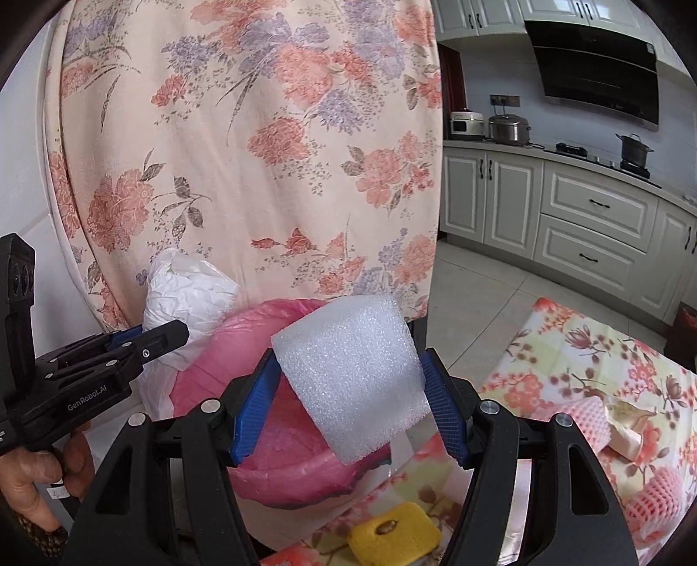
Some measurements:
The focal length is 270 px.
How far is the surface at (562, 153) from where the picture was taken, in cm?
I'd estimate 102.8 cm.
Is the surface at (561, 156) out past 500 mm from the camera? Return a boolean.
True
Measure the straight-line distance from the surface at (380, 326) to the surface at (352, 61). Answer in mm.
Approximately 459 mm.
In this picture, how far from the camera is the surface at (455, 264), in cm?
Close to 170.7 cm.
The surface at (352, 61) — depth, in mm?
Roughly 334 mm from the viewpoint.
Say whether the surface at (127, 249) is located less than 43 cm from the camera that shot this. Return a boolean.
True
